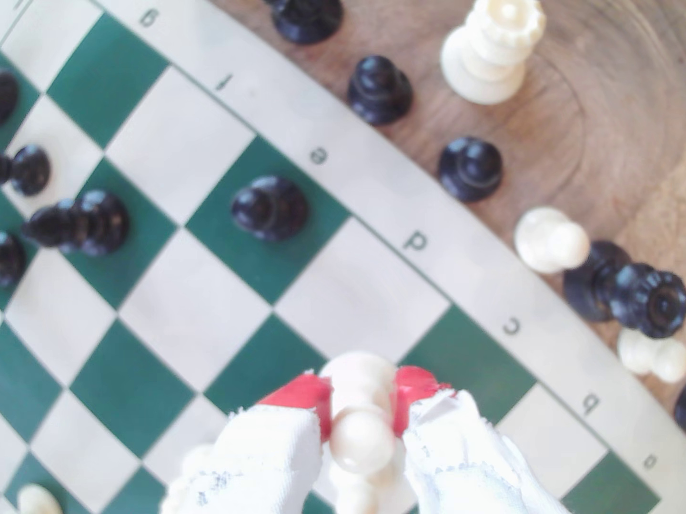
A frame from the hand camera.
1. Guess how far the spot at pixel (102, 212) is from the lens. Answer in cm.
16.6 cm
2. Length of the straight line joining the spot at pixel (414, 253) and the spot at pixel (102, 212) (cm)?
9.4 cm
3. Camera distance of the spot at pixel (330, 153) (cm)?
16.8 cm
